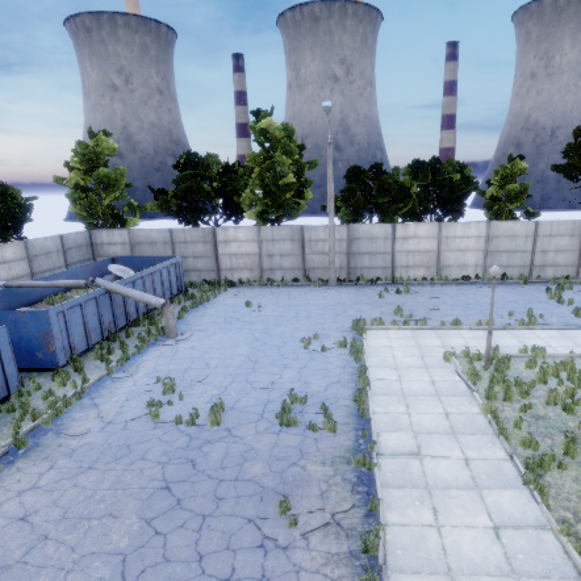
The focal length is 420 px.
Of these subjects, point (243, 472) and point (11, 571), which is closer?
point (11, 571)

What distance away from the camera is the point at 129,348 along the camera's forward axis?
17303 millimetres

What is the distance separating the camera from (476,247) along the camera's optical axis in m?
26.0

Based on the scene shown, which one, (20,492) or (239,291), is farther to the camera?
(239,291)

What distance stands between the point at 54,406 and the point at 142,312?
29.0ft

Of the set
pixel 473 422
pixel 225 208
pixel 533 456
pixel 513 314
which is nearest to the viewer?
pixel 533 456

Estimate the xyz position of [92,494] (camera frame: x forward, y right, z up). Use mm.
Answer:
(8907, -4061, -4249)

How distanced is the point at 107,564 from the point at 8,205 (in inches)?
948

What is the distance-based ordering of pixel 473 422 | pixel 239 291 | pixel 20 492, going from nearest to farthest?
pixel 20 492 → pixel 473 422 → pixel 239 291

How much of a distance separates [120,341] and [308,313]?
855 centimetres

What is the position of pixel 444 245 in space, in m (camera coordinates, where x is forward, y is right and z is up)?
(26.25, 9.91, 2.86)

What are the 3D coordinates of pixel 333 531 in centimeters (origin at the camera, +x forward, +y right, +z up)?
(743, 79, -437)

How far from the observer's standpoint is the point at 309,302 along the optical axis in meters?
22.9

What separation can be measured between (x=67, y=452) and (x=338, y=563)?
719 cm

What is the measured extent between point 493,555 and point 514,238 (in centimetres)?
2292

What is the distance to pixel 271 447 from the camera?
10.1 metres

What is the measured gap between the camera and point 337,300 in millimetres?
23156

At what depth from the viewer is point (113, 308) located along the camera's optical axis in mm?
18663

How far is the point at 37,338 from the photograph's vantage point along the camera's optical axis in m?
15.0

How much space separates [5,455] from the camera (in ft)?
34.6

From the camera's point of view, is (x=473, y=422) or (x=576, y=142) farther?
(x=576, y=142)

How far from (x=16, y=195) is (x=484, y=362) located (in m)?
27.3

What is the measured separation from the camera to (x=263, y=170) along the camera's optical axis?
1093 inches
